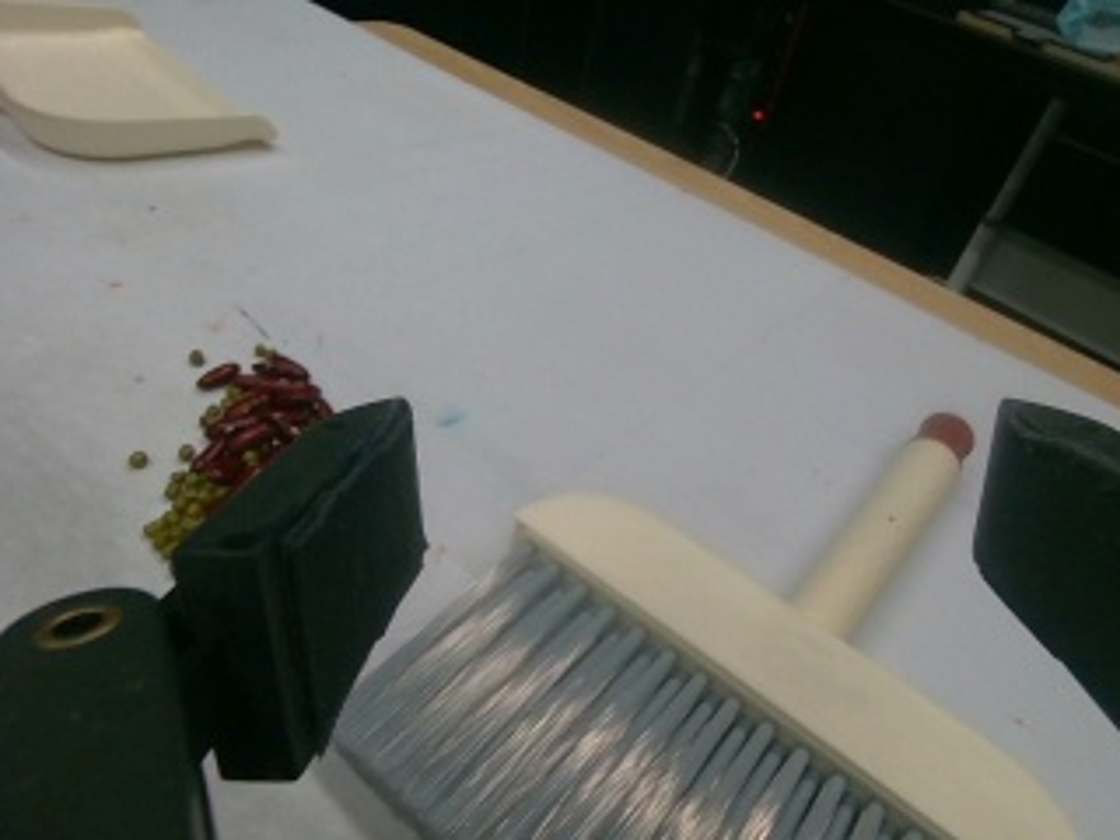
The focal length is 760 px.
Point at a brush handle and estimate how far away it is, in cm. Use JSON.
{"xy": [848, 579], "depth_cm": 24.2}
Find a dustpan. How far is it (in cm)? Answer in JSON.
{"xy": [50, 61], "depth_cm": 41.1}
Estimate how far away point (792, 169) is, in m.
1.929
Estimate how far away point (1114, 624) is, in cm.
7.5
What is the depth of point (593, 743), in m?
0.177
